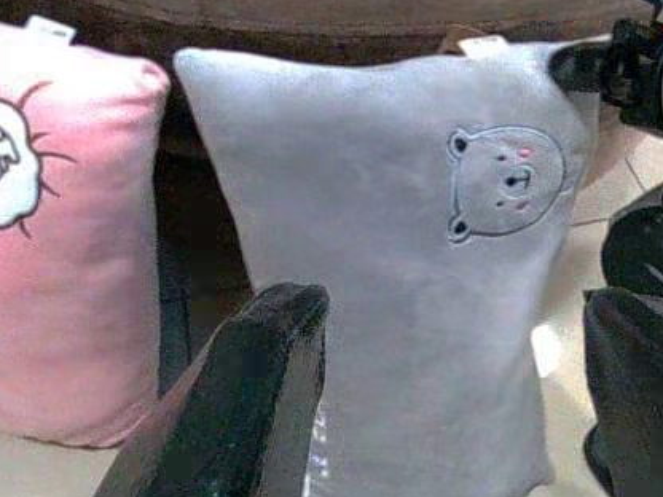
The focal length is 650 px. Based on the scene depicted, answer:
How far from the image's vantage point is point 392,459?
0.496 meters

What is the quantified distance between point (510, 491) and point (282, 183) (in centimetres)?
35.0

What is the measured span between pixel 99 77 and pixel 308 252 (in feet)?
0.566

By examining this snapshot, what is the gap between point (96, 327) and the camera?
51.3cm

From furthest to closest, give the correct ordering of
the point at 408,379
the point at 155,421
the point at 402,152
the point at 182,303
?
the point at 182,303, the point at 408,379, the point at 402,152, the point at 155,421

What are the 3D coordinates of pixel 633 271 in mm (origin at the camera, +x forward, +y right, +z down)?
(394, 192, 15)

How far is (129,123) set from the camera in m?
0.438

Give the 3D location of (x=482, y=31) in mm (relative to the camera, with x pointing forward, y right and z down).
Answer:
(420, 100, -143)

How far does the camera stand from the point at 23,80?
42.6cm

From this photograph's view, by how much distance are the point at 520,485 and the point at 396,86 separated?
1.242ft

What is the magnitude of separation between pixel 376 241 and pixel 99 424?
327 millimetres

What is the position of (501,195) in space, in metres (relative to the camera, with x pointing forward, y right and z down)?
(0.397, 0.107, -0.033)

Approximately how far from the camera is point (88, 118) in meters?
0.428

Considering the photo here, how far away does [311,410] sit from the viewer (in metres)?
0.094

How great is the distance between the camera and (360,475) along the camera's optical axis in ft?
1.677

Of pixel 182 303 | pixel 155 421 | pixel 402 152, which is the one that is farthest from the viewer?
pixel 182 303

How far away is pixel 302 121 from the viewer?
0.384 m

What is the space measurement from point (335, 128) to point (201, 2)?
0.122 meters

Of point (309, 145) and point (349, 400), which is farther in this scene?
point (349, 400)

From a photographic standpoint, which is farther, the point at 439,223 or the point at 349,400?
the point at 349,400

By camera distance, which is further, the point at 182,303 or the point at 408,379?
the point at 182,303

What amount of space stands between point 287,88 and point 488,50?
5.05 inches

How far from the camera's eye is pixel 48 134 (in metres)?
0.428
